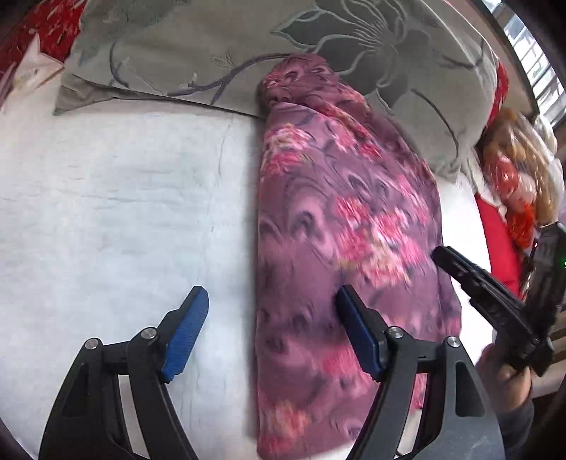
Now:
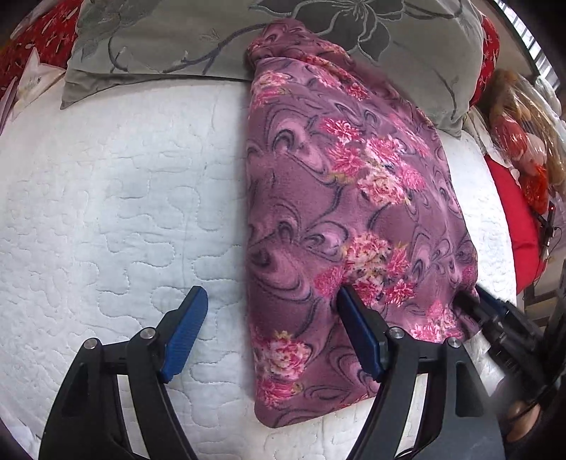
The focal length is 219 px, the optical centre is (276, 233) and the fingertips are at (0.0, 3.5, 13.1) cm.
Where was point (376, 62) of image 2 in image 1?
[391, 110]
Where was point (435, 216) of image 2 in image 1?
[429, 284]
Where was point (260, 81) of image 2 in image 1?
[279, 136]
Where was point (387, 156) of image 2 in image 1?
[392, 234]
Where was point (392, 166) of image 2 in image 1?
[395, 245]
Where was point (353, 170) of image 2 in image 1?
[359, 256]
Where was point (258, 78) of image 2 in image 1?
[275, 129]
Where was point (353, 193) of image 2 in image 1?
[357, 279]
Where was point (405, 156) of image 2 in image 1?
[408, 230]
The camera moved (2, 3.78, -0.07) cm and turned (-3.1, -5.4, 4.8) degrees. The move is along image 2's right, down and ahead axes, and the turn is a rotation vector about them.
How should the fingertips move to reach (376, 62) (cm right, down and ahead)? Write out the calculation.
Same point in image 1: (391, 110)
Lens distortion: too large to triangulate
Depth: about 17.8 cm
Right of the camera: about 11.7 cm
Down from the camera: about -20.1 cm
From the fingertips = (right, down, depth) - fingertips = (11.7, -20.1, 17.8) - (0.0, 3.5, 13.1) = (11.7, -23.6, 4.7) cm
Between the fingers? no
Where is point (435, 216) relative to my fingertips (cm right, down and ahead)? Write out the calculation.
Same point in image 1: (429, 284)
Lens distortion: too large to triangulate
Depth: about 13.8 cm
Right of the camera: about 12.4 cm
Down from the camera: about -1.4 cm
From the fingertips = (right, down, depth) - fingertips = (12.4, -1.4, 13.8) - (0.0, 3.5, 13.1) = (12.4, -4.9, 0.7) cm
Between the fingers? no
